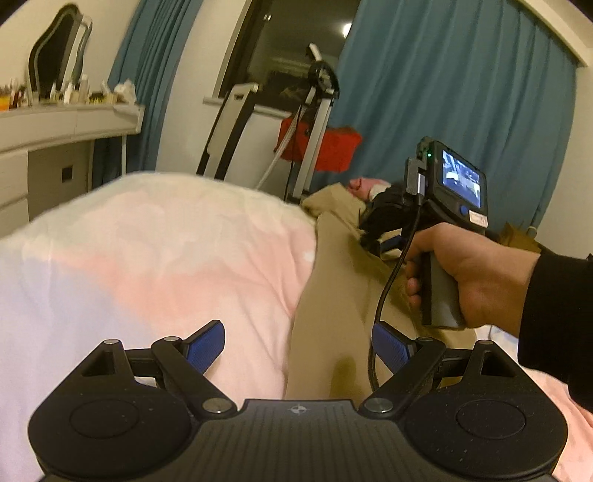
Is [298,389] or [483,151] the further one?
[483,151]

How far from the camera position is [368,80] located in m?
1.225

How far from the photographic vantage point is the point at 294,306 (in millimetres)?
278

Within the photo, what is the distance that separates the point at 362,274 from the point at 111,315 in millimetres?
273

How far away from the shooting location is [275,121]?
1427 mm

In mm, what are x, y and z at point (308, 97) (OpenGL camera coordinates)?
(37, 595, -914)

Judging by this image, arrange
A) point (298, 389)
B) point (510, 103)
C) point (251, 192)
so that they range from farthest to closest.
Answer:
point (510, 103), point (251, 192), point (298, 389)

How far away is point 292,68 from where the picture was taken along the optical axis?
139.6 cm

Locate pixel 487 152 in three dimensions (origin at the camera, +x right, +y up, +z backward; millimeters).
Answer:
(1147, 645, -1323)

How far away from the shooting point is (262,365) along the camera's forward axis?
0.202 m

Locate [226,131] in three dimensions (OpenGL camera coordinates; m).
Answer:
(-0.291, 0.513, -1.027)

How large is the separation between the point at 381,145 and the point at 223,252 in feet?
4.430

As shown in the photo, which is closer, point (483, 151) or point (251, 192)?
point (251, 192)

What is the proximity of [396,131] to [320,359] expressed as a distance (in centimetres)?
148.0

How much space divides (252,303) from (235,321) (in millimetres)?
30

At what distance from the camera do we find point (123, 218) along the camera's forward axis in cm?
30.9

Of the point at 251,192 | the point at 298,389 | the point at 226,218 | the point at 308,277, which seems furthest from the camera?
the point at 251,192

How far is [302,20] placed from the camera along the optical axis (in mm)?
1259

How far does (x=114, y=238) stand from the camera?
267 millimetres

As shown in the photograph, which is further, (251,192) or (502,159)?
(502,159)

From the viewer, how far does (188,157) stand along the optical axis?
1.525 meters

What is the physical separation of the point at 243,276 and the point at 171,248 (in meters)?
0.090

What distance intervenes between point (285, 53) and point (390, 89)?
2.197ft
